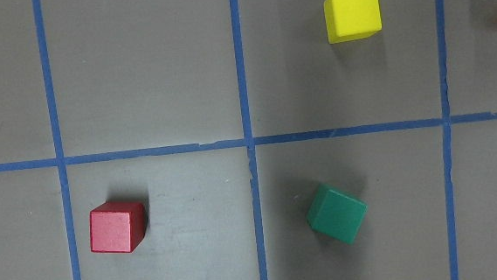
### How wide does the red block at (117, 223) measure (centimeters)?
approximately 6.7 centimeters

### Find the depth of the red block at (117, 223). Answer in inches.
approximately 18.2 inches

